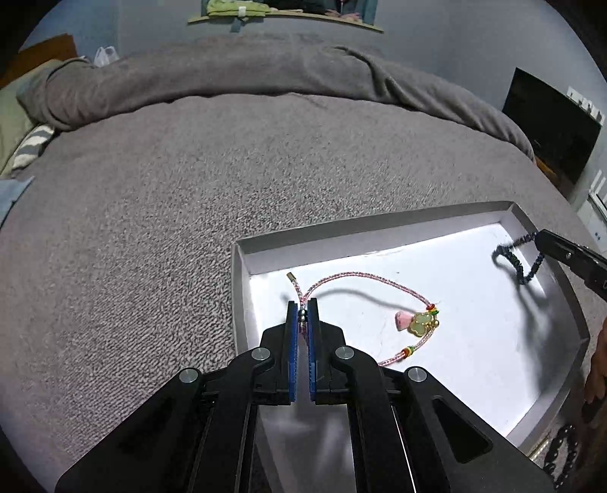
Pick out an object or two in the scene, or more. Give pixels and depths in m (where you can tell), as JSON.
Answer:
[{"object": "shallow white tray", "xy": [425, 224], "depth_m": 0.167}, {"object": "pink braided cord bracelet", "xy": [364, 276]}, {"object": "dark bead strand", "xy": [562, 451]}, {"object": "grey blanket", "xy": [190, 190], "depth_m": 0.201}]

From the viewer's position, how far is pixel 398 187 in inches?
9.01

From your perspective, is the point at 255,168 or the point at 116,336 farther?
the point at 255,168

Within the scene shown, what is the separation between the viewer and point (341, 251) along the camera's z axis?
0.527 ft

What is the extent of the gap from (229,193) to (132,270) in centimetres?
10.8

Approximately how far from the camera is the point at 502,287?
0.510 ft

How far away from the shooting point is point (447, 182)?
0.252 meters

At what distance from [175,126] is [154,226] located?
23.5 centimetres

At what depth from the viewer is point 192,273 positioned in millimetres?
147

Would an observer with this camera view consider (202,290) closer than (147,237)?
Yes

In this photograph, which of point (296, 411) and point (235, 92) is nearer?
point (296, 411)

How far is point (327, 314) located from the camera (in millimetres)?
140

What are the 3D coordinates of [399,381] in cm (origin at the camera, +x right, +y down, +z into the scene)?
(3.2, 4.4, 6.5)

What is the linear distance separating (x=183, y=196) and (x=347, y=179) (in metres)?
0.162

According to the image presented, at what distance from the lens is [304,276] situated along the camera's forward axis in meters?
0.155

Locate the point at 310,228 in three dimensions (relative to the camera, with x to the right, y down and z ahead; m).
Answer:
(0.004, -0.013, 0.142)

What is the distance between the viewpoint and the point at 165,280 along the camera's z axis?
0.464 feet

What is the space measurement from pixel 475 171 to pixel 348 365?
390mm
